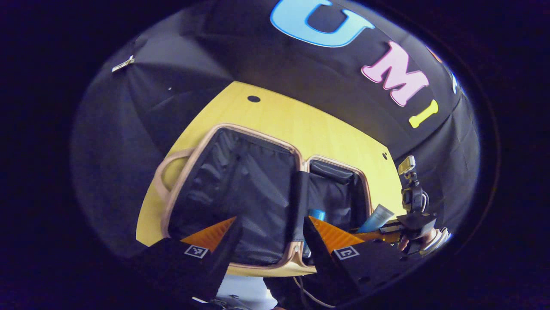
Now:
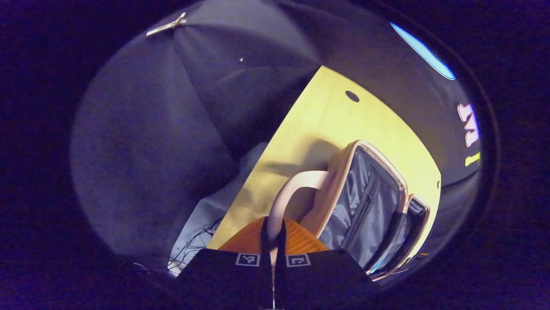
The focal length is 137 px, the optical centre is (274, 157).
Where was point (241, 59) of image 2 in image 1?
[170, 88]
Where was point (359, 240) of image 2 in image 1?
[251, 195]
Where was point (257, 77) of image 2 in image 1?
[184, 100]
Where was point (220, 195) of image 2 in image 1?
hidden
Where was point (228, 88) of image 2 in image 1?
[164, 111]
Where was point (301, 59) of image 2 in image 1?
[215, 80]
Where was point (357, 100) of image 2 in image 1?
[258, 100]
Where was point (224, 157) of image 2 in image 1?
hidden
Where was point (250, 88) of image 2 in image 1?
[179, 109]
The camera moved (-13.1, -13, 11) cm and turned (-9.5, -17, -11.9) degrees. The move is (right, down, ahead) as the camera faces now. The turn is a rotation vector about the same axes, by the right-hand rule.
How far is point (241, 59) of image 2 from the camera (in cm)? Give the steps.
Same point in image 1: (170, 88)
Lens distortion: too large to triangulate
Depth by eye: about 31.0 cm
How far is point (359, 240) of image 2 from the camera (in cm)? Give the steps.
Same point in image 1: (251, 195)
Lens distortion: too large to triangulate
Depth by eye: about 16.9 cm
